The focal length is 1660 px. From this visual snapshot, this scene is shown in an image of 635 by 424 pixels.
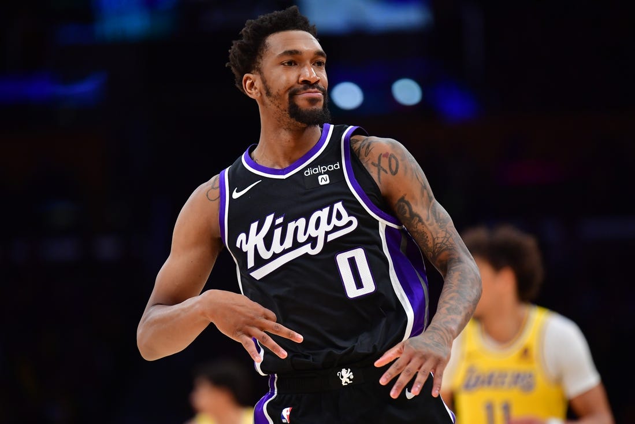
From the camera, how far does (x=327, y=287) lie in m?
6.21

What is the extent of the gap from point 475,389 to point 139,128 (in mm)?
19534

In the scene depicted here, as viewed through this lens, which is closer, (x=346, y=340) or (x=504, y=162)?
(x=346, y=340)

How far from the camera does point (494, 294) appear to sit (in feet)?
34.1

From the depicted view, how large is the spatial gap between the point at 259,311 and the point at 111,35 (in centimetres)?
2062

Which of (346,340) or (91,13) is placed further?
(91,13)

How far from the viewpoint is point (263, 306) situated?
630 centimetres

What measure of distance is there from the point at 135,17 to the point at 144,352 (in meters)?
19.6

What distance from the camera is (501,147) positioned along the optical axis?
90.5 ft

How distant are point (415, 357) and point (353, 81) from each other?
21.2 metres

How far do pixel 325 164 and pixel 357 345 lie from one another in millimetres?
890

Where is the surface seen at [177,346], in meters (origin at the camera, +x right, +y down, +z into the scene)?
(-0.54, 0.52, 6.41)

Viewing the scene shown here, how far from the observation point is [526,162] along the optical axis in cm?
2681

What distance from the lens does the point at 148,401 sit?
885 inches

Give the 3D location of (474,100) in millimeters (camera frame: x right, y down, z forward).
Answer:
(2468, -1751, 26047)

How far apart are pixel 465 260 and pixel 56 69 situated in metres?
20.8

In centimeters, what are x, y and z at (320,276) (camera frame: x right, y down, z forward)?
(1, 24, 624)

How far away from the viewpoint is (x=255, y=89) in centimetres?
709

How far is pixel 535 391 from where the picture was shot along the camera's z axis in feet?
32.1

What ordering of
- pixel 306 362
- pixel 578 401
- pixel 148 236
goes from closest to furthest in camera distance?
pixel 306 362 → pixel 578 401 → pixel 148 236

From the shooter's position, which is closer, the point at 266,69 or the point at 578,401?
the point at 266,69

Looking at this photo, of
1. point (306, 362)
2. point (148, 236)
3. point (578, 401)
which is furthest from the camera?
point (148, 236)

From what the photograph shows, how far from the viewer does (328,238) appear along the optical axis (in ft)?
20.7
